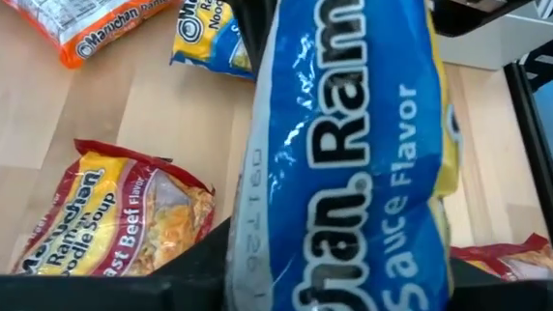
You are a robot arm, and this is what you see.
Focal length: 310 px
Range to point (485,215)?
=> approx. 30.9 cm
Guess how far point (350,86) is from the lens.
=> approx. 5.9 cm
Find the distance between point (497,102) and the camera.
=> approx. 37.1 cm
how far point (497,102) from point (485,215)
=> approx. 14.7 cm
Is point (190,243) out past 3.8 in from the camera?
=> yes
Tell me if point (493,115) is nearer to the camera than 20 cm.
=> no
